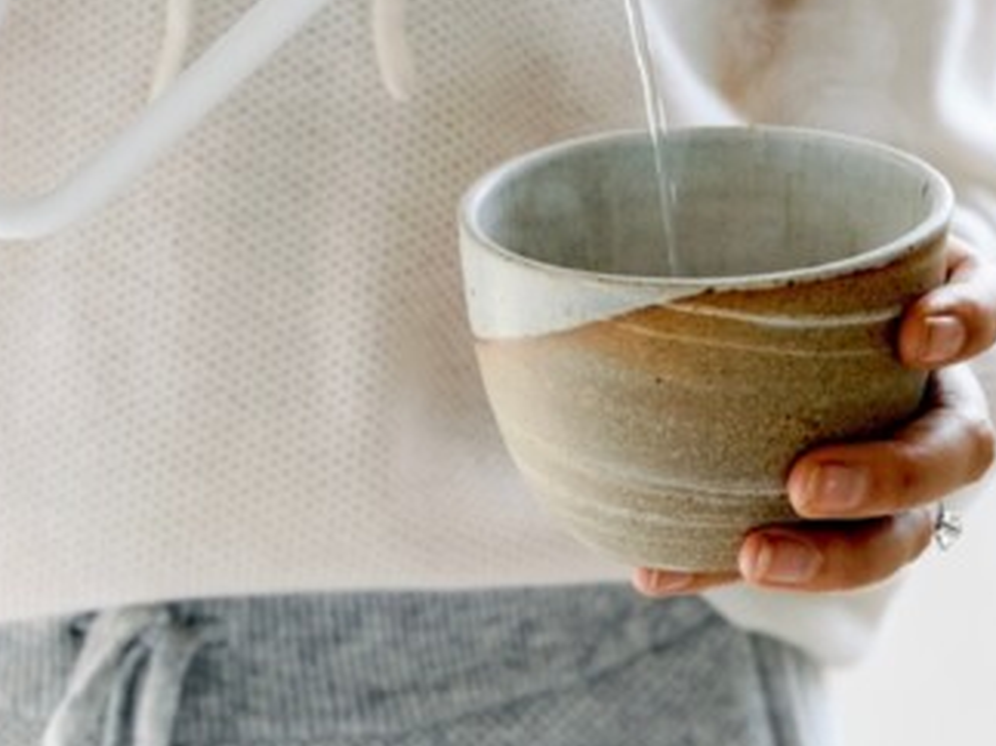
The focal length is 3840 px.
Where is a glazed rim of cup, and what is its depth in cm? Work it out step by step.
Location: (757, 278)
Edges: (460, 204), (948, 211)
Size in pixels = sqrt((948 - 460)**2 + (211 - 204)**2) = 488 px
True size ~ 9.6 cm
Depth = focal length * true size / size in pixels = 3840 * 9.6 / 488 = 75.5 cm
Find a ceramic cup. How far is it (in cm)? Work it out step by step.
Location: (701, 337)
Edges: (498, 423), (948, 189)
Size in pixels = sqrt((948 - 498)**2 + (423 - 189)**2) = 507 px
True size ~ 10.2 cm
Depth = focal length * true size / size in pixels = 3840 * 10.2 / 507 = 77.3 cm
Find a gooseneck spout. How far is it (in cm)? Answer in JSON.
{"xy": [260, 47], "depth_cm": 75.8}
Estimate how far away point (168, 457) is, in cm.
89.1
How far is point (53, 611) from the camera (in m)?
0.905
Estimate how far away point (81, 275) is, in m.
0.883
